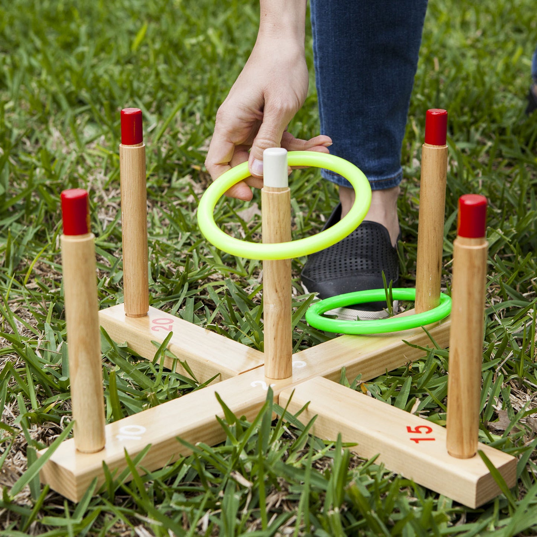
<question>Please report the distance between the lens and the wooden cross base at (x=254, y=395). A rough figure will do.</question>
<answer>92 centimeters</answer>
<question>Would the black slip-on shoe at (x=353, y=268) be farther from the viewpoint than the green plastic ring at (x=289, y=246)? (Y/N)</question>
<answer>Y</answer>
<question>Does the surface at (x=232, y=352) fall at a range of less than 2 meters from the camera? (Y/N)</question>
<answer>Y</answer>
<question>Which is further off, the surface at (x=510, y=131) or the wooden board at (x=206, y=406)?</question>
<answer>the surface at (x=510, y=131)</answer>
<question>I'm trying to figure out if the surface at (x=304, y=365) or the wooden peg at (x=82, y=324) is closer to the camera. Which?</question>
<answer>the wooden peg at (x=82, y=324)</answer>
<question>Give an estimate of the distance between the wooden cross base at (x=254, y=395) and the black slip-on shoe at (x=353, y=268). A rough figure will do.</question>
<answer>26 centimeters</answer>
